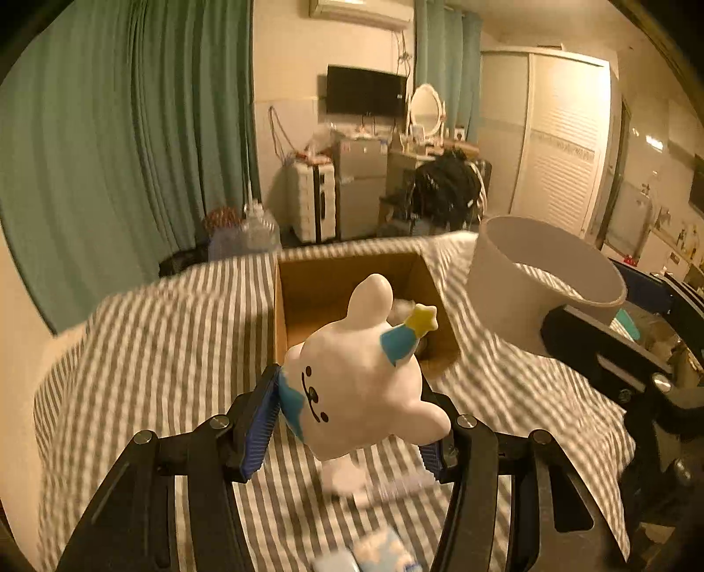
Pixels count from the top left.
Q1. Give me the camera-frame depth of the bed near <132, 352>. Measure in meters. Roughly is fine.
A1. 0.28 meters.

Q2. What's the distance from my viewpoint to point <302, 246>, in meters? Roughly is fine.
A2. 2.04 meters.

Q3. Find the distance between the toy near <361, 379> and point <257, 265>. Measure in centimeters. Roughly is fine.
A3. 52 centimeters.

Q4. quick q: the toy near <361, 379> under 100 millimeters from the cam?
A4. Yep.

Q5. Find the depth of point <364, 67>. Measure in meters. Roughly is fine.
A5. 1.59 meters.

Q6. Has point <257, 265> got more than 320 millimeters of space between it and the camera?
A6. Yep.

